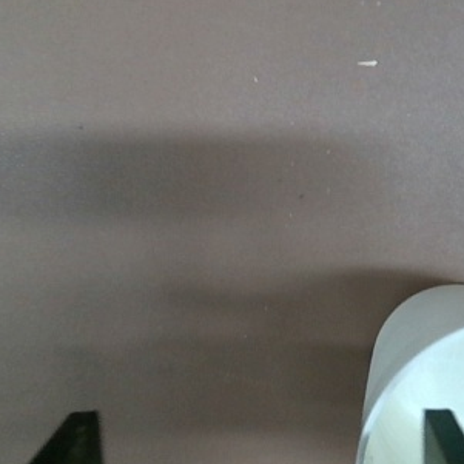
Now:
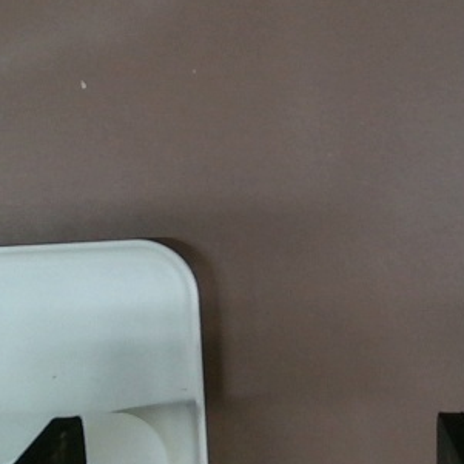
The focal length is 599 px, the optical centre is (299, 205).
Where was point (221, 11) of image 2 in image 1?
out of view
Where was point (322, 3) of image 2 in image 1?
out of view
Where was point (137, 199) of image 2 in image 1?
out of view
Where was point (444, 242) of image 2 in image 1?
out of view
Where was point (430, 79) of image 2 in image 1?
out of view
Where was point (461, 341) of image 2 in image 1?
out of view
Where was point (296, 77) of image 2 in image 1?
out of view
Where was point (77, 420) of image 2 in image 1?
on the gripper
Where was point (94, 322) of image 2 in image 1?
out of view
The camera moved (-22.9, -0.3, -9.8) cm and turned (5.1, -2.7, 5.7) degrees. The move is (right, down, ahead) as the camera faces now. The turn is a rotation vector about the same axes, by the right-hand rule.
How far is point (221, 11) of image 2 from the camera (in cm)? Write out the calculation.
In image 1: out of view, so can't triangulate
Estimated depth ≈ 33.2 cm
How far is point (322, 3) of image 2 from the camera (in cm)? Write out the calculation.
In image 1: out of view, so can't triangulate
Estimated depth ≈ 32.7 cm
